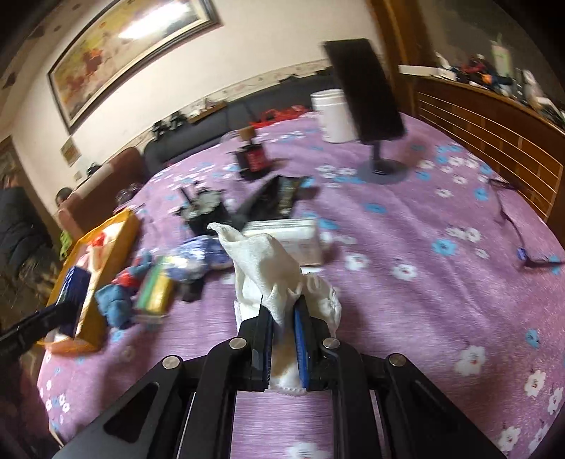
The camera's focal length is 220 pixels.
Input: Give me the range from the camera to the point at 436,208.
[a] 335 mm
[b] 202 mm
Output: [b] 202 mm
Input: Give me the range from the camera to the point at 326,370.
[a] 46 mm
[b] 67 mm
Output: [b] 67 mm
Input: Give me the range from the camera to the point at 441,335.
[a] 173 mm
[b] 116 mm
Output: [b] 116 mm
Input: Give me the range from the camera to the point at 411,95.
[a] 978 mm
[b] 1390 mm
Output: [a] 978 mm
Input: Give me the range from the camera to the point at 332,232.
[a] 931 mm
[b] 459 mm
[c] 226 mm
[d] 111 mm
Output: [c] 226 mm
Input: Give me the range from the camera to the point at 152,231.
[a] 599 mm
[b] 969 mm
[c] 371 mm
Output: [c] 371 mm
